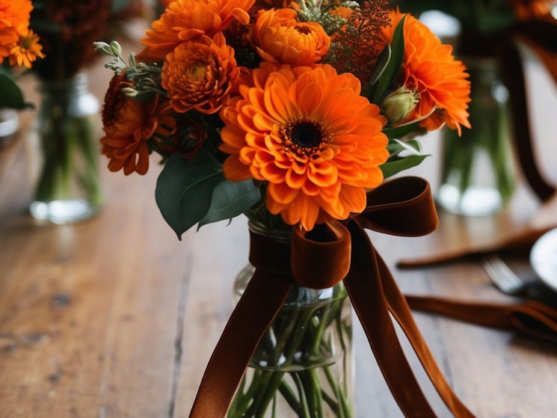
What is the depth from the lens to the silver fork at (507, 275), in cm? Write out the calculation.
Opposite edges: (484, 263), (538, 294)
Physical span across the view ≈ 7.5 cm
Apparent span = √((538 − 484)² + (294 − 263)²) = 62 px
Focal length ≈ 980 px
Distance = focal length × physical span / apparent span = 980 × 7.5 / 62 = 118.5 cm
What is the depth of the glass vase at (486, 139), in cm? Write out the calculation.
Opposite edges: (490, 58), (473, 216)
Physical span across the view ≈ 22.3 cm
Apparent span = √((490 − 473)² + (216 − 58)²) = 159 px
Distance = focal length × physical span / apparent span = 980 × 22.3 / 159 = 137.4 cm
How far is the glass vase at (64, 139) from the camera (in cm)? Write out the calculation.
Opposite edges: (65, 80), (64, 224)
Physical span across the view ≈ 19.6 cm
Apparent span = √((65 − 64)² + (224 − 80)²) = 144 px
Distance = focal length × physical span / apparent span = 980 × 19.6 / 144 = 133.4 cm
